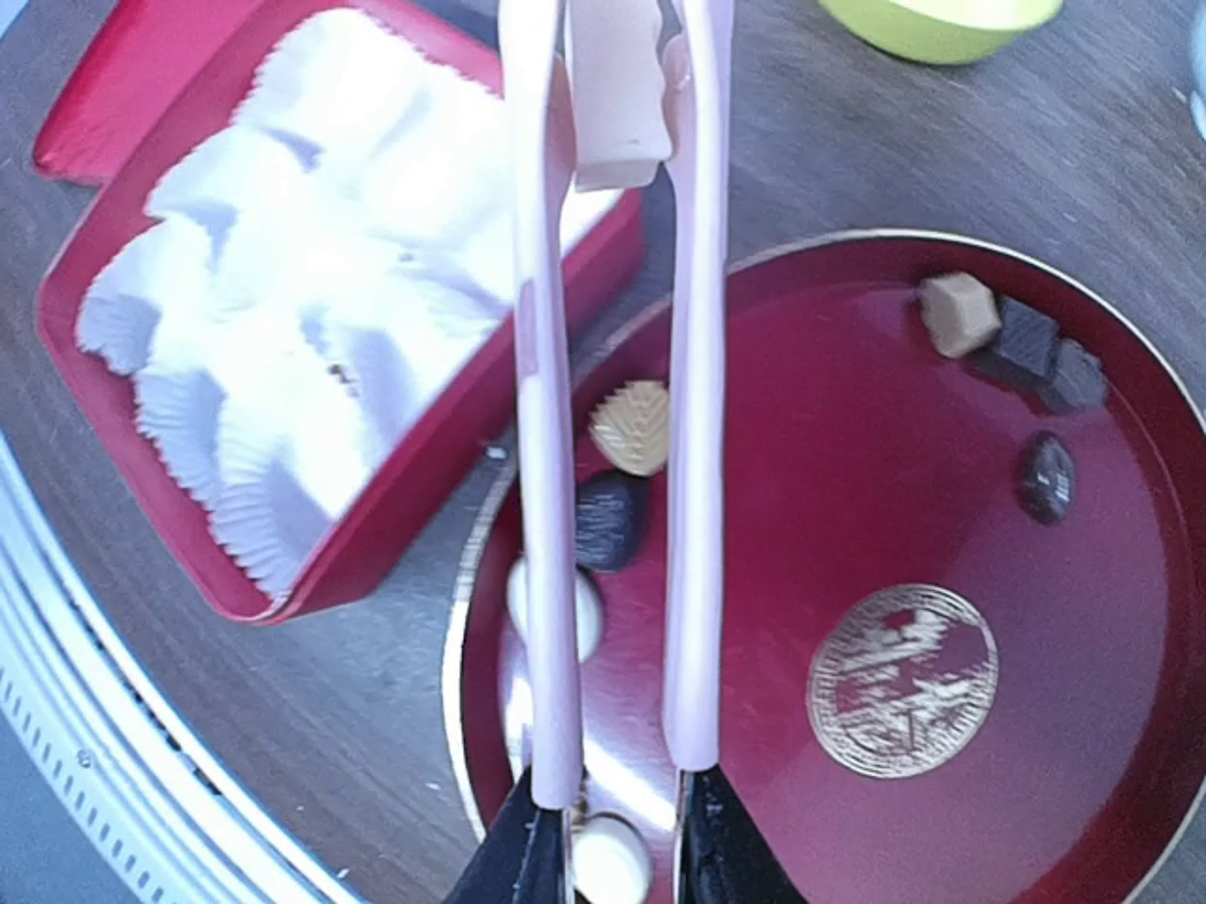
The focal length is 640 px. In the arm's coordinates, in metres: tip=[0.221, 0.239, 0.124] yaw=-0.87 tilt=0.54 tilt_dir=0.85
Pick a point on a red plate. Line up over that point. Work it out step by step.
Red plate: at (873, 469)
Going straight down, the gripper lands at: (652, 652)
Gap right in the image ~ 0.076 m
Gap up in the image ~ 0.059 m
Image right, in the arm's axes = (cos(yaw), sin(yaw)) = (cos(-0.87), sin(-0.87)) = (0.645, -0.764)
Image up, in the arm's axes = (-sin(yaw), cos(yaw)) = (0.764, 0.645)
Move = gap right * image right + gap up * image up = 0.076 * (0.645, -0.764) + 0.059 * (0.764, 0.645) = (0.094, -0.020) m
Goal = tip + move = (0.221, 0.239) + (0.094, -0.020) = (0.315, 0.219) m
Length of the move = sqrt(0.094**2 + (-0.020)**2) = 0.096 m
Lined up already (within 0.02 m)? 0.096 >= 0.02, so no
